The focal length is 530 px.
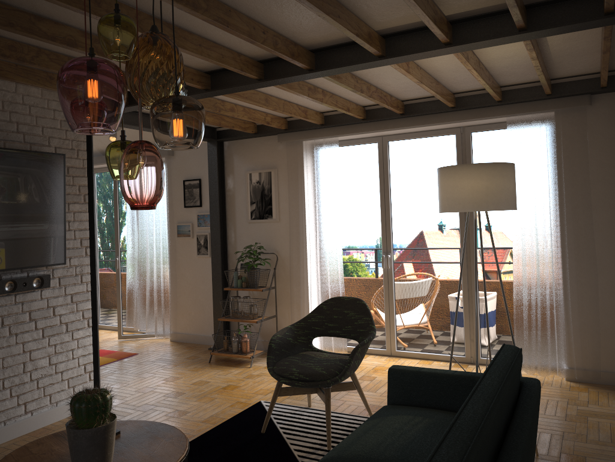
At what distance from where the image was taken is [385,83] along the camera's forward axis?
169 inches

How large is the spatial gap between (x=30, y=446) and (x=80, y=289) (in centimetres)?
232

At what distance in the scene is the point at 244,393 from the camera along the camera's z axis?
14.5 ft

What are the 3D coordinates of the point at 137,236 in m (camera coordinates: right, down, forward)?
(-2.12, 0.35, 6.63)

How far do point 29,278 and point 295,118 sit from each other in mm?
2944

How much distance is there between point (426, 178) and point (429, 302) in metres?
1.21

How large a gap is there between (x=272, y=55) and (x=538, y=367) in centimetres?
337

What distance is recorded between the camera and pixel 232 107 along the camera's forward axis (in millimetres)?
4752

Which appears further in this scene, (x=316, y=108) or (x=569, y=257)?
(x=316, y=108)

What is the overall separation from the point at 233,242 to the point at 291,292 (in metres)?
0.95

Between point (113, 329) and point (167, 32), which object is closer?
point (167, 32)

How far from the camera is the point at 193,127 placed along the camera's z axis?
184 centimetres

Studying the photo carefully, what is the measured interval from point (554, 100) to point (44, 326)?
4390mm

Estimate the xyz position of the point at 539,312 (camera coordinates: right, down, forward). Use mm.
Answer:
(1954, 875, 4480)

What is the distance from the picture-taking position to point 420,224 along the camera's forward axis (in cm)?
529

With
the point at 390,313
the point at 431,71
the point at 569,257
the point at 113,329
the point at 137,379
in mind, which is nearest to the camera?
the point at 431,71

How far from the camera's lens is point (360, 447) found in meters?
2.26

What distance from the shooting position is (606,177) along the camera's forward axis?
432cm

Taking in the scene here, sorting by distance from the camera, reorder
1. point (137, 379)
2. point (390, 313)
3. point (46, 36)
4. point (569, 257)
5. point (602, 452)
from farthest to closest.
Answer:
point (390, 313)
point (137, 379)
point (569, 257)
point (602, 452)
point (46, 36)

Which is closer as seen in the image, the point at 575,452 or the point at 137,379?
the point at 575,452

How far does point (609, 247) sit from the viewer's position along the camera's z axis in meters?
4.31

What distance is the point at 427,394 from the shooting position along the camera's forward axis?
2.84 metres

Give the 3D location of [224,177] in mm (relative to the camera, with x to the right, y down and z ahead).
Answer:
(-952, -349, 6088)
